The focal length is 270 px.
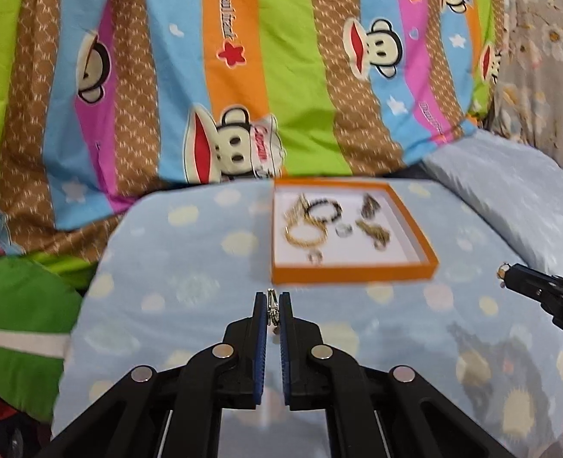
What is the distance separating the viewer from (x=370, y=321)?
10.14 inches

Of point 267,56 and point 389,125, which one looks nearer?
point 267,56

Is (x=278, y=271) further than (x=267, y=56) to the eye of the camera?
No

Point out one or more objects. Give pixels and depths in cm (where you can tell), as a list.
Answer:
- striped monkey-print quilt [230,59]: 48.1 cm
- orange-rimmed tray [352,273]: 28.8 cm
- small silver ring [271,309]
- green cushion [19,330]
- gold bracelet [307,233]
- black bead bracelet [324,210]

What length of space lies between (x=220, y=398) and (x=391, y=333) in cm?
23.4

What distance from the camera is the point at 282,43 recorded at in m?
0.513

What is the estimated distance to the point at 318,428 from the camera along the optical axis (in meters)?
0.172

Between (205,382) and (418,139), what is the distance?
0.686 metres

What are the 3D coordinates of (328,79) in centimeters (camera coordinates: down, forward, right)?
(-35.7, 55.4, 11.5)

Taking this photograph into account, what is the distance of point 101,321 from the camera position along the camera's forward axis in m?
0.237

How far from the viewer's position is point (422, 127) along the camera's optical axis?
2.006 ft

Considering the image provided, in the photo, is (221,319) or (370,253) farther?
(370,253)

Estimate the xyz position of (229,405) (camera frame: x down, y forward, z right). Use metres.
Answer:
(0.051, 0.064, -0.015)

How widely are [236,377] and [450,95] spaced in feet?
3.155

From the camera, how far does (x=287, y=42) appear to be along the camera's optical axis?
51.4 cm

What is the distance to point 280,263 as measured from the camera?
32.6cm

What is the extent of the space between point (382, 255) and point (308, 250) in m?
0.103

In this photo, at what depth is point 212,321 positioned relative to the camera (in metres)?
0.257
